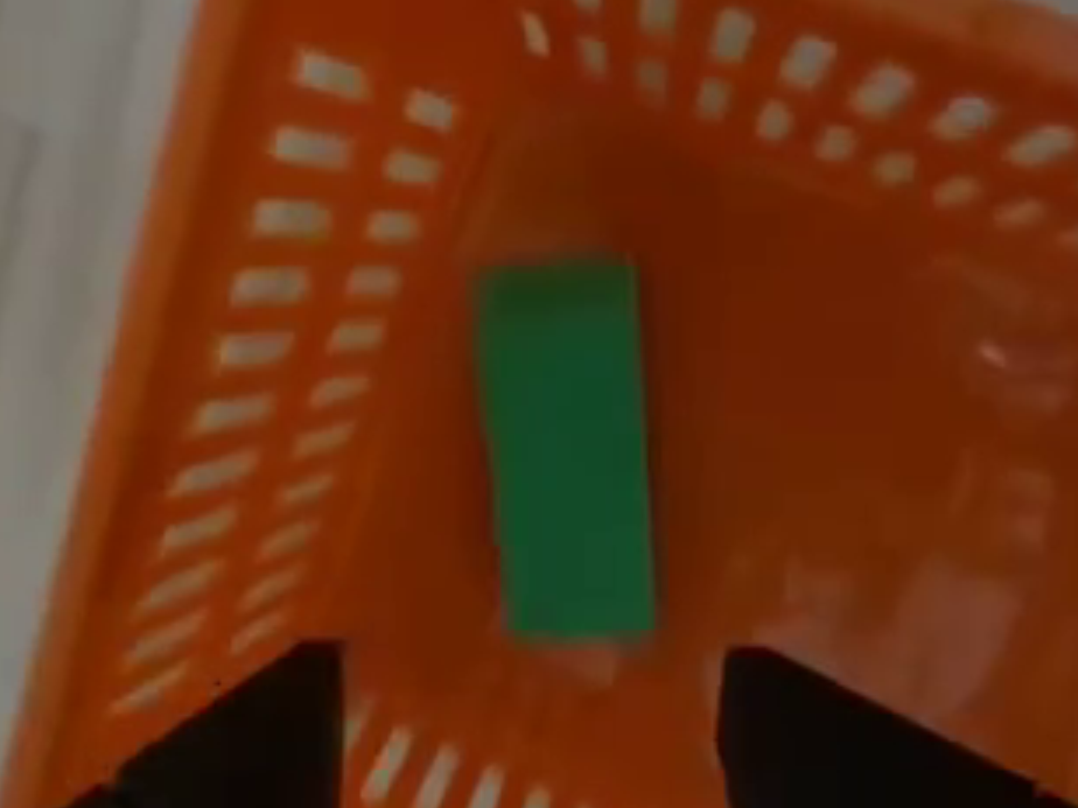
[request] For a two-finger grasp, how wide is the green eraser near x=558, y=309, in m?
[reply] about 0.019 metres
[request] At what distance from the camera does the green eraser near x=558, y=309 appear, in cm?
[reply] about 13.6 centimetres
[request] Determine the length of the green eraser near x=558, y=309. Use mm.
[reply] about 47 millimetres
